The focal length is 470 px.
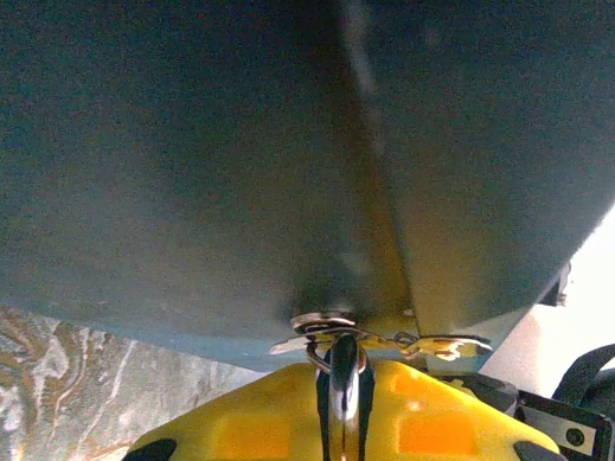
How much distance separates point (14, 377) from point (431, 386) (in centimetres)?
7.5

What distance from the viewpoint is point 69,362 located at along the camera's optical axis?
0.330 ft

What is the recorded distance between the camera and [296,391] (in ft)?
0.257

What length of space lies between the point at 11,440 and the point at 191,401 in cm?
6.5

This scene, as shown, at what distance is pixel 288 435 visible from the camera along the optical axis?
0.222 feet

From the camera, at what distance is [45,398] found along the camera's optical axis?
0.095 meters

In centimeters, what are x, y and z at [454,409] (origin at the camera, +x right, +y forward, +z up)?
(2.3, 7.0, -2.7)

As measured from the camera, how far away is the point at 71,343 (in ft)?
0.332

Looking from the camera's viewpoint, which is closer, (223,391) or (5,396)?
(5,396)

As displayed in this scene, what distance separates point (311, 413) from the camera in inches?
2.78

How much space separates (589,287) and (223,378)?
609mm

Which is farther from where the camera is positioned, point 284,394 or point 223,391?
point 223,391

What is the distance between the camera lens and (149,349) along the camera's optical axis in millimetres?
128

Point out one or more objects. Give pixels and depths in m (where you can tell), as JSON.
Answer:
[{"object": "keyhole", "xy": [325, 320]}, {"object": "spare key", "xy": [449, 346]}, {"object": "silver key", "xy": [346, 389], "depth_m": 0.077}]

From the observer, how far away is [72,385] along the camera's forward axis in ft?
0.335

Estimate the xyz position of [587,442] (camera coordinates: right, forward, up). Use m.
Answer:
(0.099, 0.159, -0.075)
